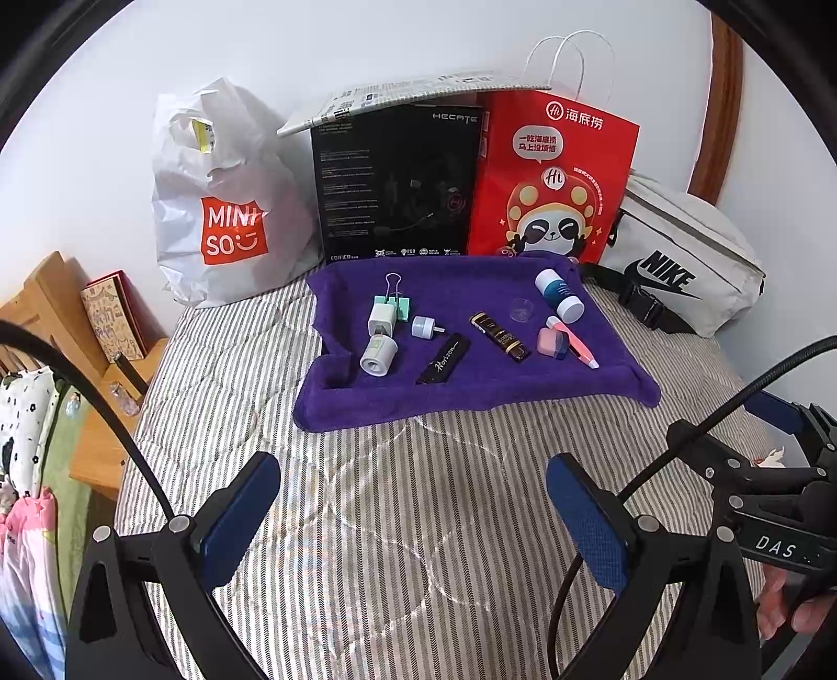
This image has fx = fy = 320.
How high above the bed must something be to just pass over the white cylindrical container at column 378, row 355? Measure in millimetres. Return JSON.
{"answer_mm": 34}
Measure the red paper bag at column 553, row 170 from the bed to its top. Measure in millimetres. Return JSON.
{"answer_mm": 260}
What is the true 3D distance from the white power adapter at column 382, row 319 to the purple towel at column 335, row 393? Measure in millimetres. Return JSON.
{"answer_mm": 105}
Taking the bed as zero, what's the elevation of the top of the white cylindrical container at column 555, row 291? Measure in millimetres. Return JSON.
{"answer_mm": 41}
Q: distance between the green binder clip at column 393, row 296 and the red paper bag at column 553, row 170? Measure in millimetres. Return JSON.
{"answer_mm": 280}
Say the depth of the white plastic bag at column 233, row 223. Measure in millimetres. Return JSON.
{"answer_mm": 297}
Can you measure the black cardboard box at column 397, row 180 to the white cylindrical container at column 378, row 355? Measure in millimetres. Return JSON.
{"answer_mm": 233}
